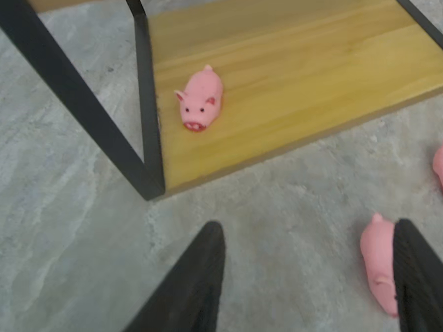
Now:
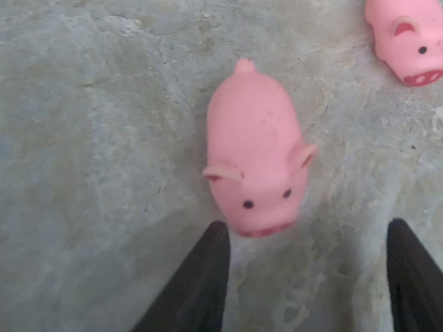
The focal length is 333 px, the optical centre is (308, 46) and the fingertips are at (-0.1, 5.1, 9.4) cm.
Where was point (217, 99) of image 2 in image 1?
[368, 238]
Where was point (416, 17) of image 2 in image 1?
out of view
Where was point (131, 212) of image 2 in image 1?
[329, 305]
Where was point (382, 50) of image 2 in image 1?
out of view
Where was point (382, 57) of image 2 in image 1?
out of view
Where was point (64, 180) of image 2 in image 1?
[292, 288]
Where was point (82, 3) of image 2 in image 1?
[272, 178]
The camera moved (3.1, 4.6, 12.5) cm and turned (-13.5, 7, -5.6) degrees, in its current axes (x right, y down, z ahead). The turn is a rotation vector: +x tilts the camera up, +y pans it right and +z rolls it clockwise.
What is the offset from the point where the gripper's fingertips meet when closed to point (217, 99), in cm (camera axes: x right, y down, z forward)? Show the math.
Same point in image 1: (368, 238)
Lens distortion: small
Corrected for the turn = (368, 238) rotated by (13.5, -7, 5.6) degrees = (309, 145)
Disparity in x = 309 - 217 = 92 px
Pixels from centre = 309 - 308 = 1 px
Depth = (focal length · move right - pixels from centre · move ahead) / disparity = (333 · 3.1 - 1 · 12.5) / 92 = (1032.3 - 12.5) / 92 = 1019.8 / 92 = 11.1 cm
Right of the camera = (x - centre x) · depth / focal length = (217 - 308) · 11.1 / 333 = -3.0 cm
Down from the camera = (y - centre y) · depth / focal length = (99 - 46) · 11.1 / 333 = 1.8 cm
Offset = (right, down, depth) - fingertips = (-3.0, 1.8, 11.1) - (-0.1, 5.1, 9.4) = (-2.9, -3.3, 1.7) cm
Between the fingers? no
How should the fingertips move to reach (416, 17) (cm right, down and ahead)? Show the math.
Same point in image 1: out of view, so can't triangulate
Estimated depth ≈ 13.1 cm
Right of the camera = (x - centre x) · depth / focal length = (416 - 308) · 13.1 / 333 = 4.2 cm
Down from the camera = (y - centre y) · depth / focal length = (17 - 46) · 13.1 / 333 = -1.1 cm
Offset = (right, down, depth) - fingertips = (4.2, -1.1, 13.1) - (-0.1, 5.1, 9.4) = (4.3, -6.2, 3.7) cm
Between the fingers? no
